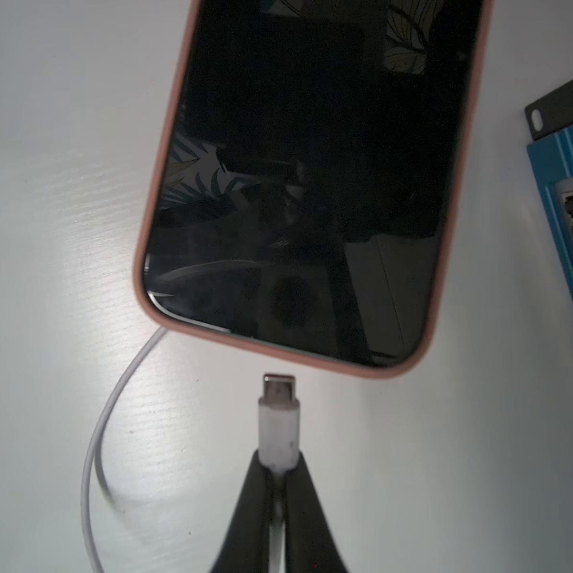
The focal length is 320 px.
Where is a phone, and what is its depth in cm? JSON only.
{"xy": [301, 213], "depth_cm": 7.6}
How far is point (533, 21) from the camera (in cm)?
19.3
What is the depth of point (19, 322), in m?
0.188
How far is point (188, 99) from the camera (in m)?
0.082
